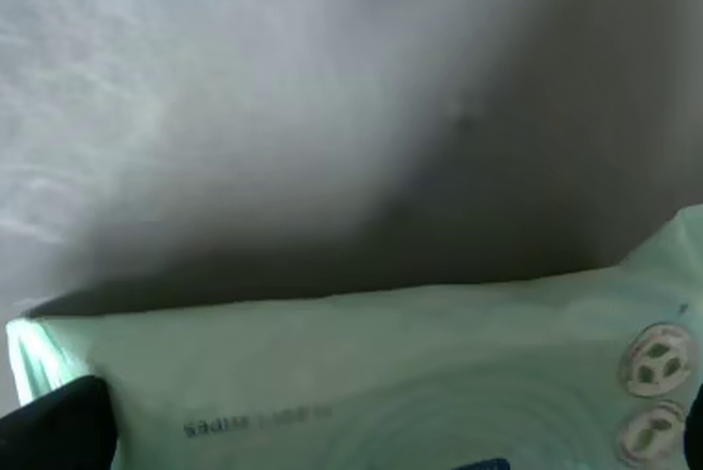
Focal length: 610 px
how far sideways is the mint-green pack at (431, 409) from the tool tip Answer: right 7 millimeters
